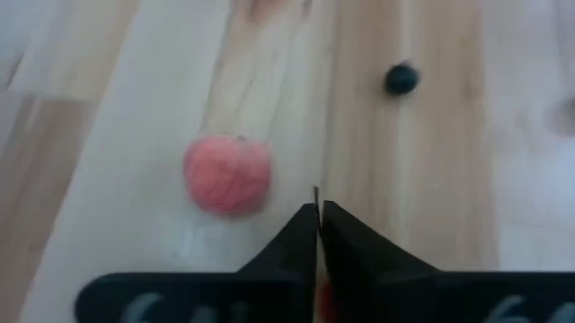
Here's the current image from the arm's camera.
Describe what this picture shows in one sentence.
A blurry view of a light wooden surface with a round, fuzzy-looking pink object and a small dark ball on it, and black gripper parts at the bottom edge.
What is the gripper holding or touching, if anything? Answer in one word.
Unclear
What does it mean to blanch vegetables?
Boil them briefly, then cool them in ice water.
How far off is the point near (227, 173) from whoever took this picture?
About 4 inches
